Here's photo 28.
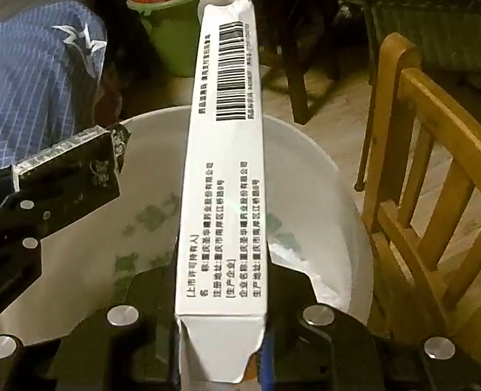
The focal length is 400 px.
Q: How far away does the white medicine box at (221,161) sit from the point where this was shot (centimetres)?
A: 10.6
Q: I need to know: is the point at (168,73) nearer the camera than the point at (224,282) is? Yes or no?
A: no
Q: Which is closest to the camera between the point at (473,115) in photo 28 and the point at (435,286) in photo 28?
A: point at (435,286) in photo 28
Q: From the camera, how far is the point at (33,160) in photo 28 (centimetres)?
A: 19.3
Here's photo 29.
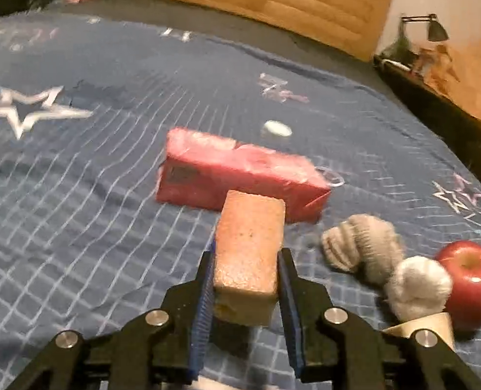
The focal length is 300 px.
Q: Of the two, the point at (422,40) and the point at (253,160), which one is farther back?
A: point at (422,40)
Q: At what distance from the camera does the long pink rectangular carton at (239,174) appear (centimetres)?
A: 20.6
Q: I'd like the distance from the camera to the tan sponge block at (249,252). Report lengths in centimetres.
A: 11.4
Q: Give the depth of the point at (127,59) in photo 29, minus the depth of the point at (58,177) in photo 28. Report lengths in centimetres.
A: 25.0
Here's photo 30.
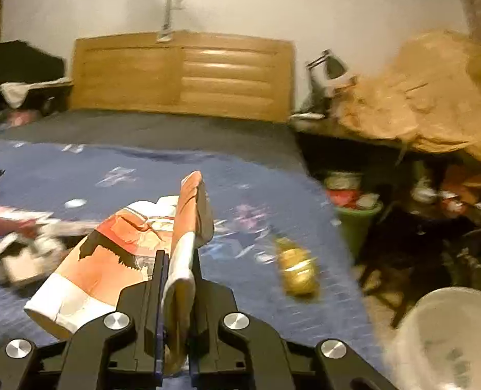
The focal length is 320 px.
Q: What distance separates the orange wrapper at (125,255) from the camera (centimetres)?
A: 12.4
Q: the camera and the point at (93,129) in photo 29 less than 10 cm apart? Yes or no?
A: no
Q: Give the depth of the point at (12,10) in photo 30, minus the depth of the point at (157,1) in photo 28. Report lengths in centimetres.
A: 63.6
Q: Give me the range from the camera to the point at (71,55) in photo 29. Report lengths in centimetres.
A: 40.7
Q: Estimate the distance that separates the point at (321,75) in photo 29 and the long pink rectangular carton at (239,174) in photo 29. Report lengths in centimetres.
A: 61.5
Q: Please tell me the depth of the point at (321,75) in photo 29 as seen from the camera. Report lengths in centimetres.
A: 70.6
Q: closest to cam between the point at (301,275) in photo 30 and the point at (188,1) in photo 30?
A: point at (301,275) in photo 30
